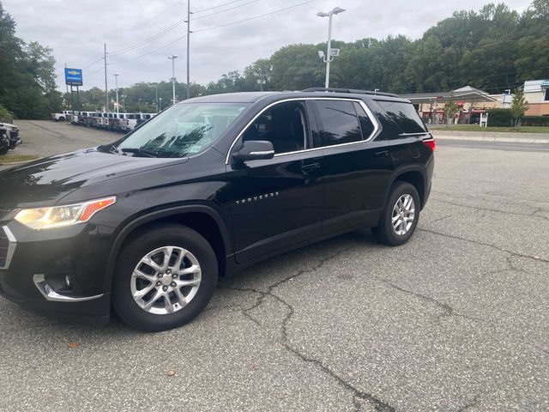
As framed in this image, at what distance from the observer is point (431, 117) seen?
62.8 meters

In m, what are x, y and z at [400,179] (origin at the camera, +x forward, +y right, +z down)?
(5.11, 1.54, -0.32)

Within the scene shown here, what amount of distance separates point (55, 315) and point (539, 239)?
558cm

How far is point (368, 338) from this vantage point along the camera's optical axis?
3.02m

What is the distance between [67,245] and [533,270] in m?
4.37

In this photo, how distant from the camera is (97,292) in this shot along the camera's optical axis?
8.93 ft

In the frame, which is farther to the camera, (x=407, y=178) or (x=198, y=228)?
(x=407, y=178)

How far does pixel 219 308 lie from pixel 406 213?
2797 millimetres

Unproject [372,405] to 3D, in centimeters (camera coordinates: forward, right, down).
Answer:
(234, 55, 112)

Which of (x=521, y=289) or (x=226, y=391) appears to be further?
(x=521, y=289)

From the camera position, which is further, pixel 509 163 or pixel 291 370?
pixel 509 163

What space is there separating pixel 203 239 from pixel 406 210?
2.93 metres

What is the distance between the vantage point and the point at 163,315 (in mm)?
3066

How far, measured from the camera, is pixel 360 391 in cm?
245

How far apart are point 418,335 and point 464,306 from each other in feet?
2.34

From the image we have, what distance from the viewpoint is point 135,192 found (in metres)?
2.83

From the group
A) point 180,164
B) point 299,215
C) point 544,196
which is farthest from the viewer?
point 544,196

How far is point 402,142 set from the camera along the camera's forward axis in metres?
4.93

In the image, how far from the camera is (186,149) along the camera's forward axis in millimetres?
3449

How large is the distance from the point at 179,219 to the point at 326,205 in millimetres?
1550

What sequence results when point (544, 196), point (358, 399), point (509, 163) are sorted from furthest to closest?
1. point (509, 163)
2. point (544, 196)
3. point (358, 399)

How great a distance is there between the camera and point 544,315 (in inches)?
133

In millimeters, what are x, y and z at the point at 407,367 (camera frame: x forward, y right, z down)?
(2684, 855, 1044)
